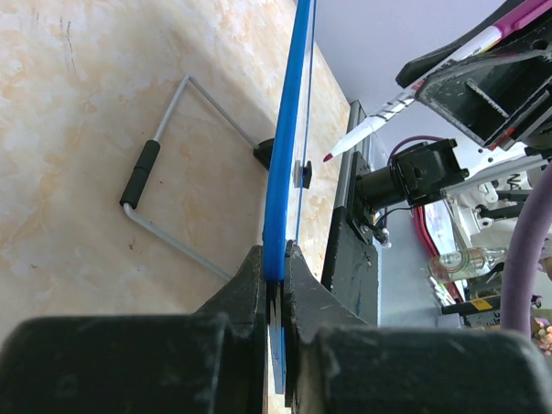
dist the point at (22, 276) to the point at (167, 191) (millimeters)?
107
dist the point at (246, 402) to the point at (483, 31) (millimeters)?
246
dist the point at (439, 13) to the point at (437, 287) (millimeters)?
589
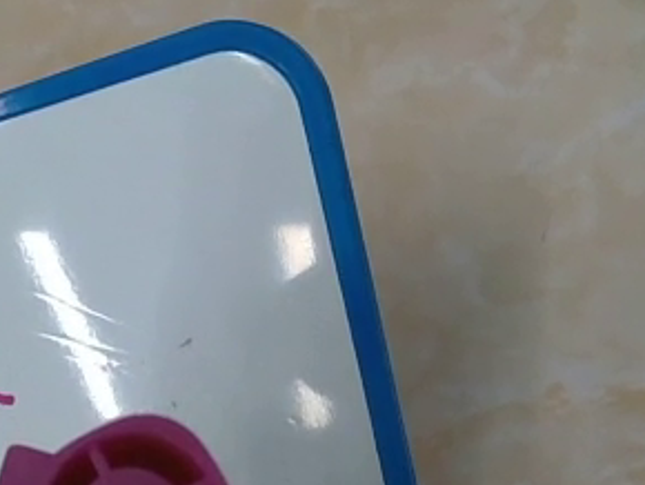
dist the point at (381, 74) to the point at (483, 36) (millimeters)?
38
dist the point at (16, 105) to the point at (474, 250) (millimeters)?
168
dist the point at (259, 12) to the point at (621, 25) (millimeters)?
137
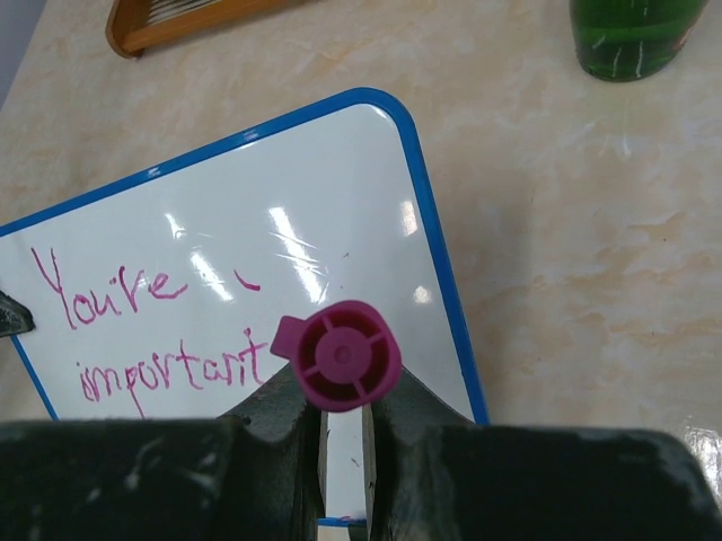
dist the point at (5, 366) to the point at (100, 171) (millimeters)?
230
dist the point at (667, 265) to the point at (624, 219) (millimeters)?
34
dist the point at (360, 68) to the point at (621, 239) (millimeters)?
246
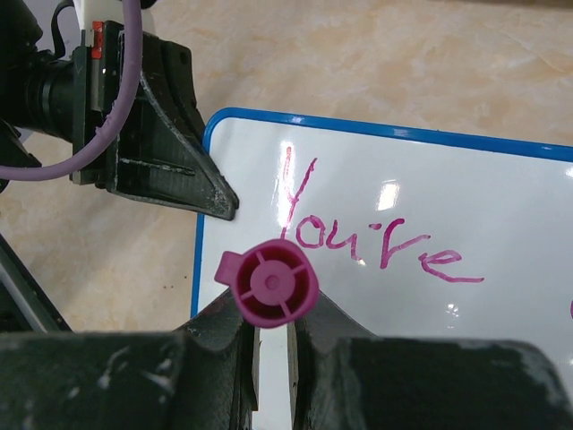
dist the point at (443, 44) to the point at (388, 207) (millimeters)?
273
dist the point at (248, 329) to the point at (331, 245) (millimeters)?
109
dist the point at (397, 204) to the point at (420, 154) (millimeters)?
25
